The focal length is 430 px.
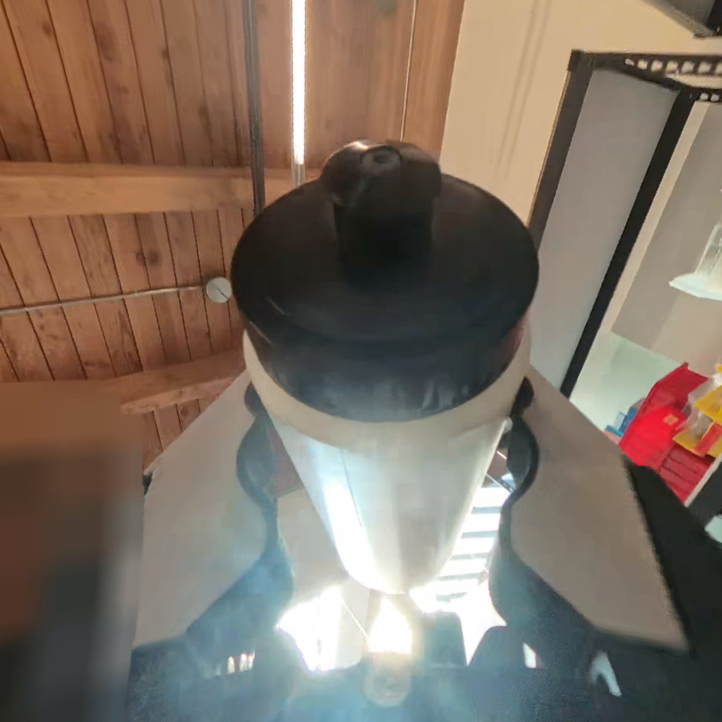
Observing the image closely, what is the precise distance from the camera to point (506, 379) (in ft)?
0.320

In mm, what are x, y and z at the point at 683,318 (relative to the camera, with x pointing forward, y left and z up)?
(1500, -1174, 147)

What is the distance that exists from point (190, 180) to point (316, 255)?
6.933ft

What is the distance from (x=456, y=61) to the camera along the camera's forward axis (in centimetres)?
211.2

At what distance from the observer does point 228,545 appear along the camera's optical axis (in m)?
0.071

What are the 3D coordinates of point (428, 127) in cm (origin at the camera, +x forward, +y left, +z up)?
(225.8, -35.1, 114.3)

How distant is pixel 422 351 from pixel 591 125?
132.3cm

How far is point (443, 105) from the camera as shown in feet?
7.293

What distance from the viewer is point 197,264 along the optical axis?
2.422 metres

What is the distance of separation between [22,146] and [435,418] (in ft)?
7.701

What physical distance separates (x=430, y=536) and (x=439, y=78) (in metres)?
2.460

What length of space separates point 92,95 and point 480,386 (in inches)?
92.97

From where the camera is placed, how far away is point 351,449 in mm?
100

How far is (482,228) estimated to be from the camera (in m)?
0.094

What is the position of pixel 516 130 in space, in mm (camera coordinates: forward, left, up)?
(1922, -679, 978)

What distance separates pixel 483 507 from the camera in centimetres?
138.8

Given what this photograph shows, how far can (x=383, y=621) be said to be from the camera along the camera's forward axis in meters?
0.371
